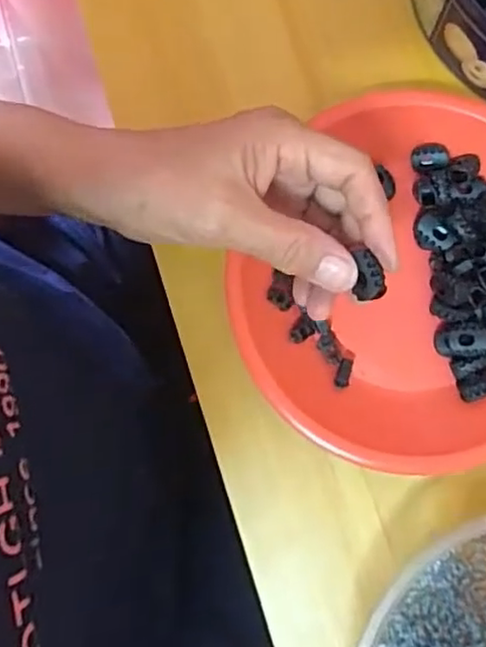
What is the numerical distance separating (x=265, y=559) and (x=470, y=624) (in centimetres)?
11.0

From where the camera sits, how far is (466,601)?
13.73 inches

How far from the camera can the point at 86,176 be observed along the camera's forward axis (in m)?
0.273

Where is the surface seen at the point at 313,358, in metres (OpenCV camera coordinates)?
(0.040, 0.015, 0.355)

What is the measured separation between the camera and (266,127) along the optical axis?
0.258 m

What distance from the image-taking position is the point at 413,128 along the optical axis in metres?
0.332

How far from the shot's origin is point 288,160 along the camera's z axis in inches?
10.19

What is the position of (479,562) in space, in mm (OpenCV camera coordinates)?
(124, 118, 346)

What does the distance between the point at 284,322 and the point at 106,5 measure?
236mm

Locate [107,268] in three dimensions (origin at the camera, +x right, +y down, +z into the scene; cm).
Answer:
(-9.5, -4.6, 47.8)

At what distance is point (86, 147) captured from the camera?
277 mm

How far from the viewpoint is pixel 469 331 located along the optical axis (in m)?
0.332

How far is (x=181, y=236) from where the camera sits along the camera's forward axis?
0.269m

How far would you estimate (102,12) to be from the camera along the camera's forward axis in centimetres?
39.3
